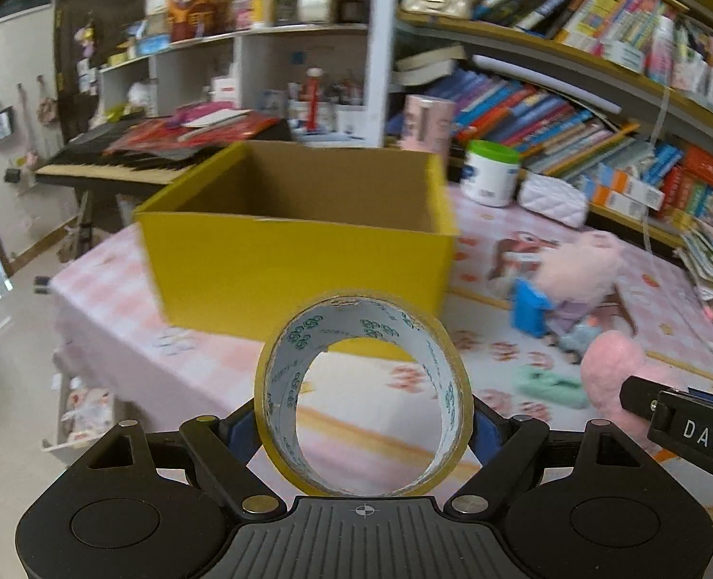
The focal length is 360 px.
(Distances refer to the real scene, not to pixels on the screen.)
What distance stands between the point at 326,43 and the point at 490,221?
2.572 ft

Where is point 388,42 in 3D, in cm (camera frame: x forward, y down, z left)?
(57.0, -47.9, -5.7)

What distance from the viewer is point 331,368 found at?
0.28 metres

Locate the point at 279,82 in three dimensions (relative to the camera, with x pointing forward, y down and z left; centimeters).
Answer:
(92.9, -62.5, 23.2)

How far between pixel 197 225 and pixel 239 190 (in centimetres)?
19.9

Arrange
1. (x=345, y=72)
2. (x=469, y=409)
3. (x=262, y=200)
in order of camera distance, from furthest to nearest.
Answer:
1. (x=345, y=72)
2. (x=262, y=200)
3. (x=469, y=409)

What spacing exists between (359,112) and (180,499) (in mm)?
938

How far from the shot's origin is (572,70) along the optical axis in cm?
54.7

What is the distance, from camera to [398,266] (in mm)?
237

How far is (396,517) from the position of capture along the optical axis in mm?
54

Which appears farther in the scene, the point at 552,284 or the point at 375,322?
the point at 552,284

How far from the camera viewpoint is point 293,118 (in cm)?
91.8

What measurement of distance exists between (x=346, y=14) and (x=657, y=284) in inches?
32.76

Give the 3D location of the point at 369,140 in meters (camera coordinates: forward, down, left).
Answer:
(0.701, -0.311, -0.026)

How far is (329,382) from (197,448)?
0.20 m

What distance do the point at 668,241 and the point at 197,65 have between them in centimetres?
149.1

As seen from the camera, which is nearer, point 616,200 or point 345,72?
point 616,200

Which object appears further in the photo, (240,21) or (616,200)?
(240,21)

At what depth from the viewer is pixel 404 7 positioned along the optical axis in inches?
20.90

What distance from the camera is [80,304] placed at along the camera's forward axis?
32.5cm

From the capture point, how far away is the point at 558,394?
10.15 inches

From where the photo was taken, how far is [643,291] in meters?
0.42

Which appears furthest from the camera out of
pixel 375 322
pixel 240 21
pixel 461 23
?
pixel 240 21
